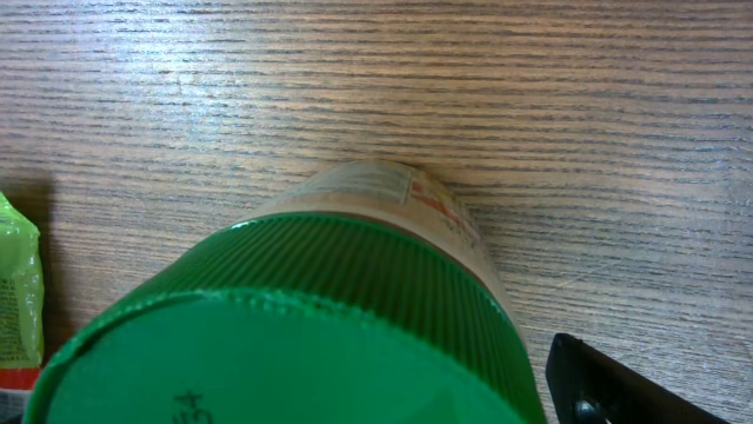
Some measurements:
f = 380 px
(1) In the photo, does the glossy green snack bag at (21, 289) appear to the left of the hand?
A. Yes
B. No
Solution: A
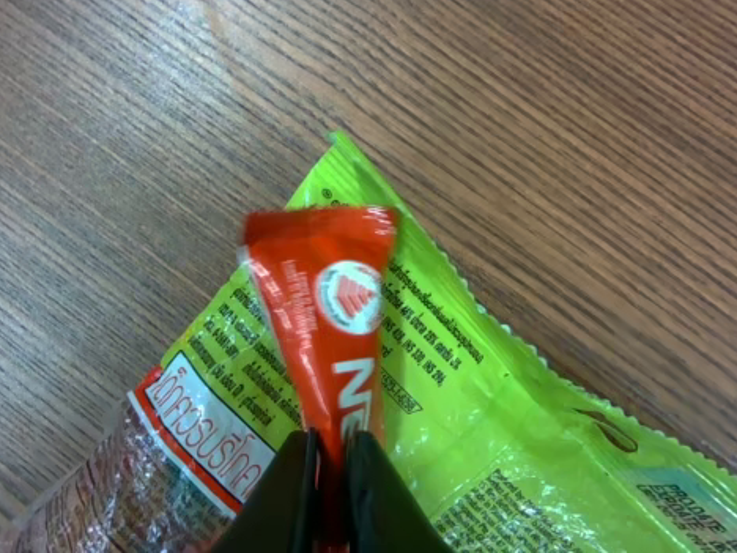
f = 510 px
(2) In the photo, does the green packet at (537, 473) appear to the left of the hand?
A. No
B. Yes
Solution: A
